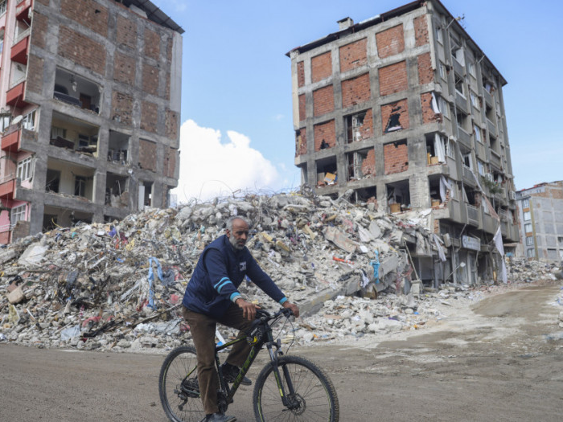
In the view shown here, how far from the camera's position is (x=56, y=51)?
24.5 meters

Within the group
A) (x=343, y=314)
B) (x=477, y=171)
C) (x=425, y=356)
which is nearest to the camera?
(x=425, y=356)

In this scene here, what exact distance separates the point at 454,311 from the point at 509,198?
27.0m

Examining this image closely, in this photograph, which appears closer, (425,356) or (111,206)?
(425,356)

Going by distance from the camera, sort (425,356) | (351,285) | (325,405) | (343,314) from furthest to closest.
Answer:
1. (351,285)
2. (343,314)
3. (425,356)
4. (325,405)

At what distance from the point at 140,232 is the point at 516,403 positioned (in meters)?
13.3

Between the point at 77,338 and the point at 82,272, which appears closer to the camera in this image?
the point at 77,338

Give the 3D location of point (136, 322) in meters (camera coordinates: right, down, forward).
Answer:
(-3.35, 2.58, 9.67)

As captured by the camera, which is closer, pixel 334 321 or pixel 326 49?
pixel 334 321

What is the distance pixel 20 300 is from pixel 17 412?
8.98 m

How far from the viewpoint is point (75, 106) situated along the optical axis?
82.0ft

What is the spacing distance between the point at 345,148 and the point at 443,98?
23.1 ft

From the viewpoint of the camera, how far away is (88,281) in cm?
1114

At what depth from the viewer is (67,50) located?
2515 cm

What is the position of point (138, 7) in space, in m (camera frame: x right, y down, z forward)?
(-10.54, -15.02, 30.93)

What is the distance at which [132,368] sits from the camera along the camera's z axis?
632 centimetres

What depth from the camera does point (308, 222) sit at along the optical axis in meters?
16.3

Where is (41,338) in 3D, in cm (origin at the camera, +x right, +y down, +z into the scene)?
(-548, 290, 949)

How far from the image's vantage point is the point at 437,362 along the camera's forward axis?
6.60 meters

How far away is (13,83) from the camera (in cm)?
2422

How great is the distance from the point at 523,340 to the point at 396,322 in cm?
327

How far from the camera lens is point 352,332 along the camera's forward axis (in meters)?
9.98

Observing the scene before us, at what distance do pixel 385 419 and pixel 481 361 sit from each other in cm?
355
